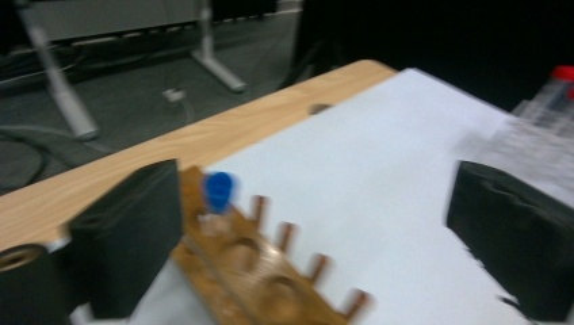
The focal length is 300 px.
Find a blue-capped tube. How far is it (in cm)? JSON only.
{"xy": [218, 192], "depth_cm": 14.4}
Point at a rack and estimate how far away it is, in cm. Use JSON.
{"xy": [270, 283], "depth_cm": 15.0}
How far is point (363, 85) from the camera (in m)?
0.546
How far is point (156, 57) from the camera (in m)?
1.737
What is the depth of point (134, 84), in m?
1.512
